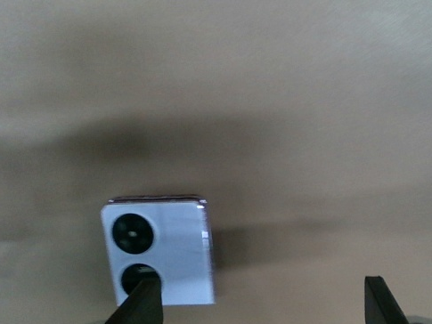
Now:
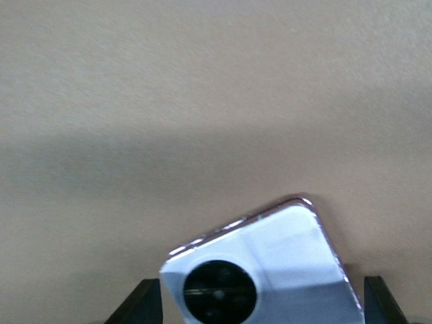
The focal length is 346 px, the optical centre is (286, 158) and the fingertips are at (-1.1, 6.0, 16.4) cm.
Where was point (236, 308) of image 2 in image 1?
[139, 244]
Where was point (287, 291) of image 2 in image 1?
[175, 244]
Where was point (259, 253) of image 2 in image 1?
[165, 220]
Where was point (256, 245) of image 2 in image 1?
[164, 215]
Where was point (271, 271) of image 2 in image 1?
[167, 232]
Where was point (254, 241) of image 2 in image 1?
[164, 213]
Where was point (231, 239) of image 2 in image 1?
[151, 206]
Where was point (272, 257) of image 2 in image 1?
[171, 225]
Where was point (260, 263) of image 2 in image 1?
[163, 226]
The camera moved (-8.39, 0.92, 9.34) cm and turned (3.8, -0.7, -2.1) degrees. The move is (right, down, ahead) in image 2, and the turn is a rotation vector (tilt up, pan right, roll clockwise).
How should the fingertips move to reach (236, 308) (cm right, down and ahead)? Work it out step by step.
Match in image 1: (139, 244)
Lens distortion: small
Without the rotation = (139, 244) rotated by (-3.8, 0.7, 2.1) degrees = (138, 263)
Parallax in x = 138 - 236 = -98 px
Pixels from centre = 138 - 286 = -148 px
Depth = (focal length * move right - pixels from centre * move ahead) / parallax = (346 * (-8.39) - (-148) * 9.34) / (-98) = (-2902.94 - (-1382.32)) / (-98) = -1520.62 / (-98) = 15.5 cm
Right of the camera = (x - centre x) * depth / focal length = (236 - 286) * 15.5 / 346 = -2.2 cm
Down from the camera = (y - centre y) * depth / focal length = (308 - 158) * 15.5 / 346 = 6.7 cm
From the fingertips = (right, down, depth) - fingertips = (-2.2, 6.7, 15.5) - (-1.1, 6.0, 16.4) = (-1.1, 0.7, -0.9) cm
Between the fingers? yes
